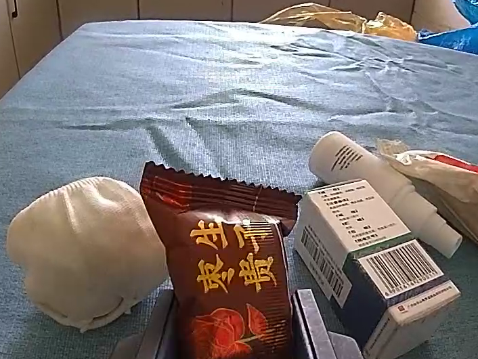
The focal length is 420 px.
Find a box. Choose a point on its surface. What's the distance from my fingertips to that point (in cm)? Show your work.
Where the fingertips would meet: pixel (235, 301), depth ≈ 13.1 cm
Box: pixel (387, 292), depth ≈ 14.4 cm
Ahead = object depth - fingertip depth = 14.4 - 13.1 = 1.3 cm
Right of the fingertips ≈ 5.6 cm
Down from the fingertips ≈ 0.2 cm
Straight-line distance = sqrt(ahead^2 + right^2 + down^2) = sqrt(1.3^2 + 5.6^2 + 0.2^2) = 5.8 cm
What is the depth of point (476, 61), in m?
0.488
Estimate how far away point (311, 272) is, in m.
0.190
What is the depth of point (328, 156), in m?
0.230
